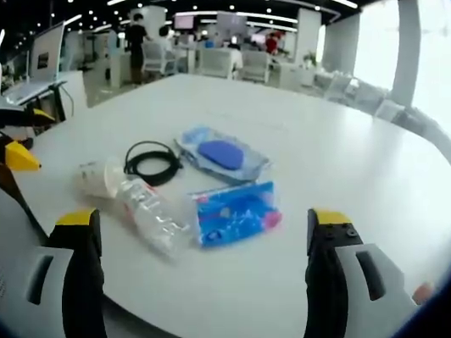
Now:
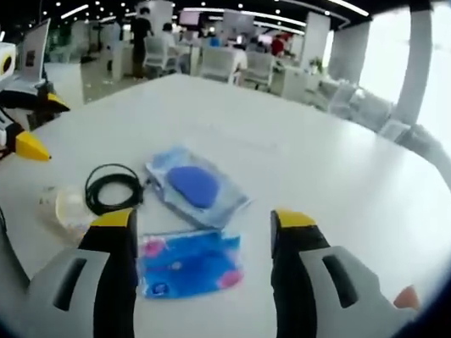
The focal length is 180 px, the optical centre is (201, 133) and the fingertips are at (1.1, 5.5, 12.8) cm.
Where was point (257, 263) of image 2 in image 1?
[290, 209]
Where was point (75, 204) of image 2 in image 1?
[121, 174]
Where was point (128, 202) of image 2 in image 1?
[167, 171]
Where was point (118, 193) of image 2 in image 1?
[155, 165]
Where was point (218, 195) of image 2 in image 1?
[244, 159]
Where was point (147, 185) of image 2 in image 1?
[182, 157]
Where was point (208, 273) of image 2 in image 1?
[252, 216]
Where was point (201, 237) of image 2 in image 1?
[238, 190]
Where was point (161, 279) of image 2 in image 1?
[213, 228]
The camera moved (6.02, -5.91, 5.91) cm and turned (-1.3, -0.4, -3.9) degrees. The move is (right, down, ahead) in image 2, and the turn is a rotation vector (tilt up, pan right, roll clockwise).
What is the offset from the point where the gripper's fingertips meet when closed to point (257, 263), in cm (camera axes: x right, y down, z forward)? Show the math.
Same point in image 1: (290, 209)
Lens distortion: too large to triangulate
Depth ≈ 20.7 cm
Right of the camera ≈ 8.3 cm
Down from the camera ≈ 19.2 cm
From the fingertips = (right, down, depth) − fingertips = (8.3, 19.2, 20.7) − (1.1, 5.5, 12.8) = (7.2, 13.7, 7.9) cm
Between the fingers? no
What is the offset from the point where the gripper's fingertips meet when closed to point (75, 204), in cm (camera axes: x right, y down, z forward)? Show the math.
Same point in image 1: (121, 174)
Lens distortion: too large to triangulate
Depth ≈ 22.0 cm
Right of the camera ≈ -20.2 cm
Down from the camera ≈ 11.4 cm
From the fingertips = (right, down, depth) − fingertips = (-20.2, 11.4, 22.0) − (1.1, 5.5, 12.8) = (-21.3, 5.9, 9.2) cm
Between the fingers? no
